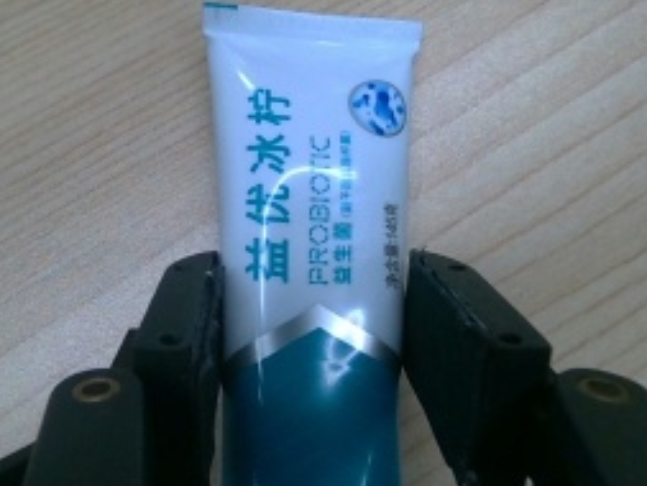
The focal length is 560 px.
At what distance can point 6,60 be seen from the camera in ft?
0.398

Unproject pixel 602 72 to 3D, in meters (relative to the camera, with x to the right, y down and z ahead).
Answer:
(0.060, -0.037, 0.131)

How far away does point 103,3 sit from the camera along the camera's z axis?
4.92 inches

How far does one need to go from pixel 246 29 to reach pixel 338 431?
0.068 metres

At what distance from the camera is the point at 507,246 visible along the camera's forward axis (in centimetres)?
12.4

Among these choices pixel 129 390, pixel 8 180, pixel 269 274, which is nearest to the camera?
pixel 129 390

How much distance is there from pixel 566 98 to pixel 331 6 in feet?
0.183

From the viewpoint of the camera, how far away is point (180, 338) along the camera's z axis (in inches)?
2.78

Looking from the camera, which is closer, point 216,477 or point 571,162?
point 216,477

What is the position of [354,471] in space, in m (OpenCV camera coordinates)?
(0.004, 0.033, 0.080)

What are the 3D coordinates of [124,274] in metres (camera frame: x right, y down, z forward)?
(-0.043, 0.007, 0.116)

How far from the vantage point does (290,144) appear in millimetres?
91

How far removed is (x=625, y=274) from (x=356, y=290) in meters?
0.069

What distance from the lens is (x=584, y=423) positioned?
6.5 centimetres

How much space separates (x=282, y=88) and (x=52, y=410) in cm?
6.1

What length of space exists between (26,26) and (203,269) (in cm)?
8.1

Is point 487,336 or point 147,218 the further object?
point 147,218

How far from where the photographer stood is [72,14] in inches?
4.88

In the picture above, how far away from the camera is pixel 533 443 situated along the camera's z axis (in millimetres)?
74

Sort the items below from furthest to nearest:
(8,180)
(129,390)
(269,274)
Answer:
(8,180) > (269,274) > (129,390)

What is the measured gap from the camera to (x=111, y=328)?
0.376 feet

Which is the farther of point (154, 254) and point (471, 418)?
point (154, 254)

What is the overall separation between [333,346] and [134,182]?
0.063 m
